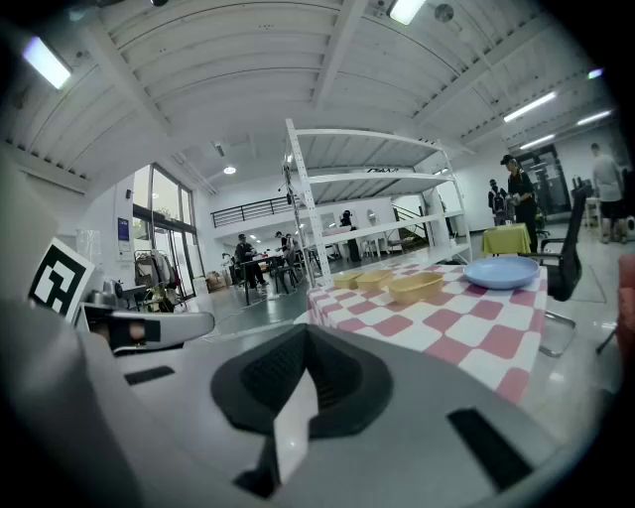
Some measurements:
> What depth does the camera see pixel x=330, y=131 at? Round it. Say it as you would aloud.
one hundred centimetres
> Need depth of pixel x=281, y=179 from the camera. Round it. Say it as you would aloud.
six hundred eight centimetres
> depth check: pixel x=407, y=211 vs pixel x=408, y=278, which is farther
pixel x=407, y=211
> Which is closest to the camera between pixel x=212, y=281 and pixel x=403, y=147?
pixel x=403, y=147
> depth of pixel x=289, y=301
Round it. Say it as you would aloud.
two hundred forty-five centimetres
> Give an estimate of the distance between pixel x=403, y=147 and pixel x=212, y=281. Round it. Say it as you would aloud.
six hundred sixty-eight centimetres
